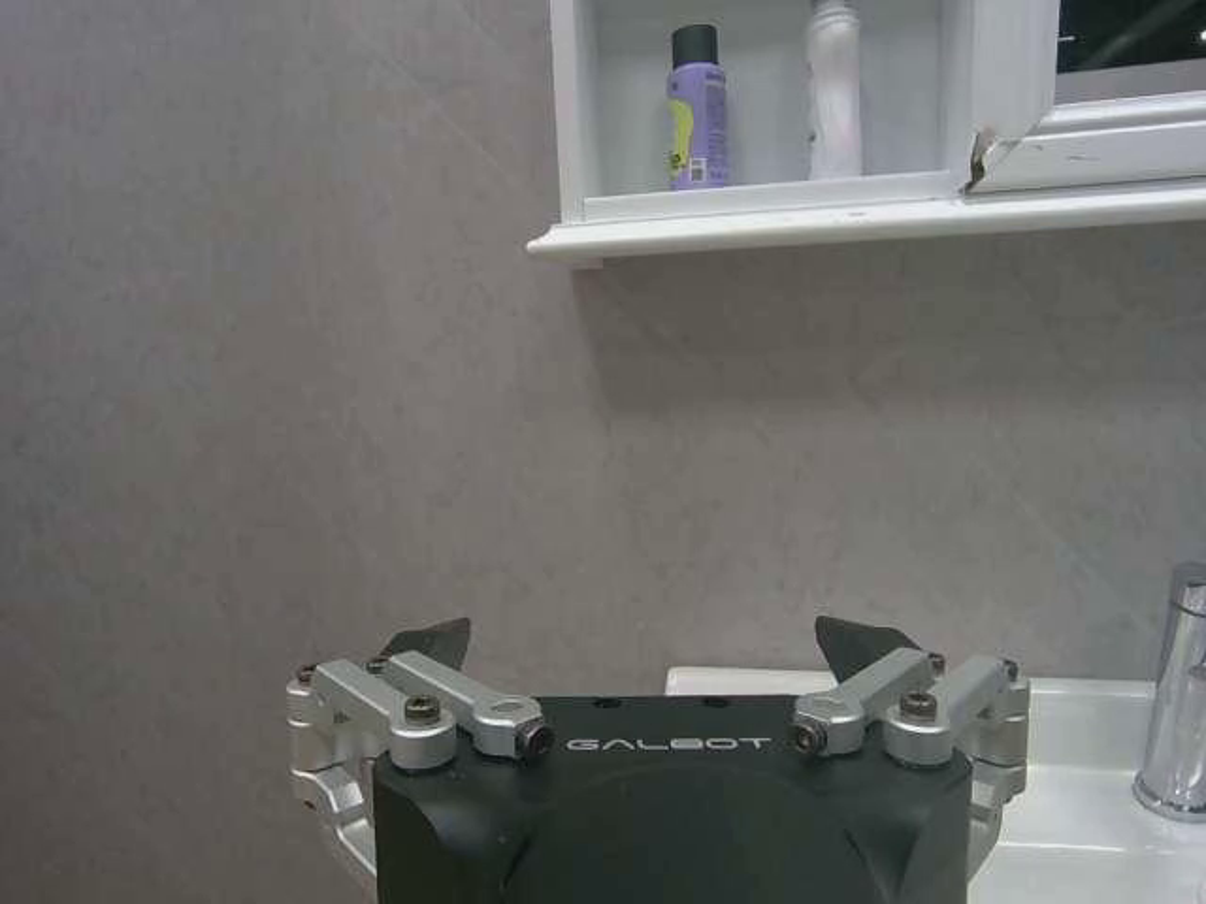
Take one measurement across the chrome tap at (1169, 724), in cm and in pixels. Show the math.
True size ~ 16.8 cm
Edge pixels: (1169, 601), (1169, 816)
Size in the image = 816 - 601 = 215 px
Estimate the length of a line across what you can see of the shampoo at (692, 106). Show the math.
True size ~ 4.2 cm
Edge pixels: (670, 107), (726, 106)
Size in the image = sqrt((726 - 670)**2 + (107 - 106)**2) = 56 px
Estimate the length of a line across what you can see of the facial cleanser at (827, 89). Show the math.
True size ~ 3.6 cm
Edge pixels: (808, 90), (859, 89)
Size in the image = sqrt((859 - 808)**2 + (90 - 89)**2) = 51 px
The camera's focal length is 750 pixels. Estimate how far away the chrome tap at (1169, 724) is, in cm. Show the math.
Depth = focal length * true size / size in the image = 750 * 16.8 / 215 = 58.6 cm
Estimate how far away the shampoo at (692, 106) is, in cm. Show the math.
Depth = focal length * true size / size in the image = 750 * 4.2 / 56 = 56.2 cm
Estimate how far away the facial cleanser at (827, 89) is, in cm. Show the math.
Depth = focal length * true size / size in the image = 750 * 3.6 / 51 = 52.9 cm
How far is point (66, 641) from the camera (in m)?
0.841
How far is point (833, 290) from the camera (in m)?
0.614
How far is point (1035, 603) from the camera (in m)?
0.629
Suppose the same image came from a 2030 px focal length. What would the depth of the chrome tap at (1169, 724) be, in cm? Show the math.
Depth = focal length * true size / size in the image = 2030 * 16.8 / 215 = 158.6 cm
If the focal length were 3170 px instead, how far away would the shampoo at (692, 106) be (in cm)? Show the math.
Depth = focal length * true size / size in the image = 3170 * 4.2 / 56 = 237.8 cm
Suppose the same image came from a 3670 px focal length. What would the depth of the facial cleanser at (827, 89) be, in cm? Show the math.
Depth = focal length * true size / size in the image = 3670 * 3.6 / 51 = 259.1 cm
